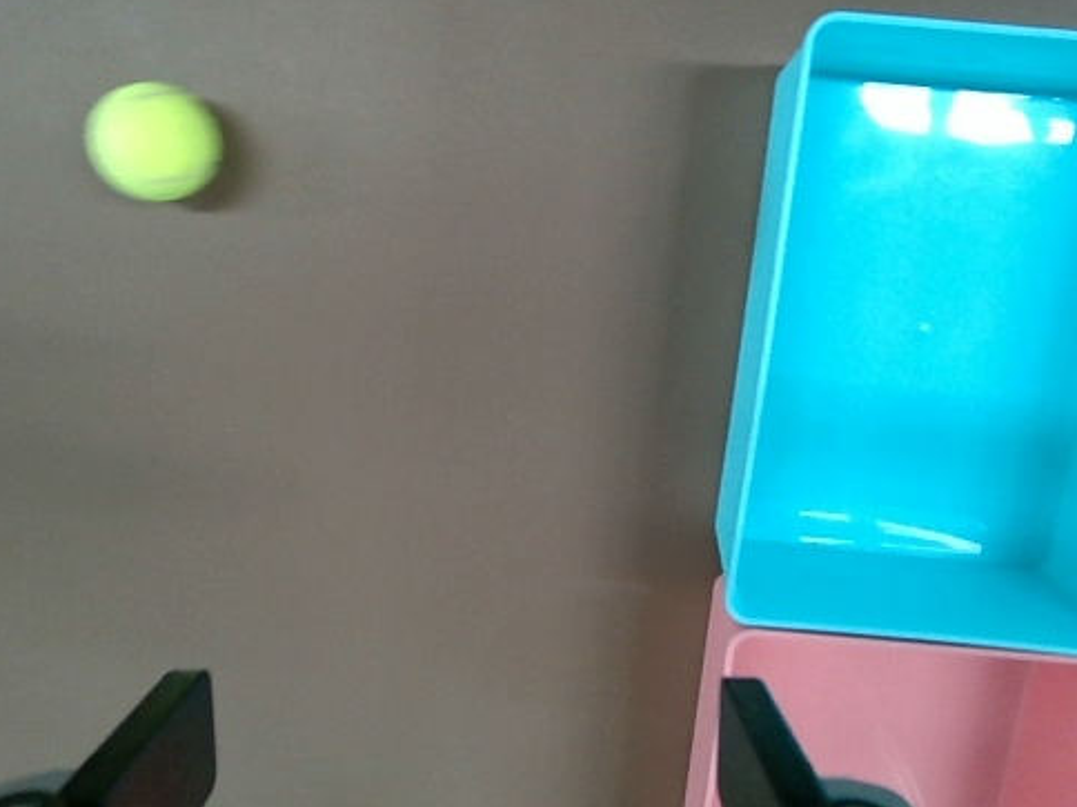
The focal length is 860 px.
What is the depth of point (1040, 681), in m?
0.570
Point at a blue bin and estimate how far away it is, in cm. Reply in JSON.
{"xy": [982, 392], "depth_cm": 54.5}
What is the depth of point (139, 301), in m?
0.557
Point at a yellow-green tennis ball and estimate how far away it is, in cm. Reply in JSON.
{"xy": [152, 136], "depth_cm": 48.3}
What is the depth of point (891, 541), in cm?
56.9
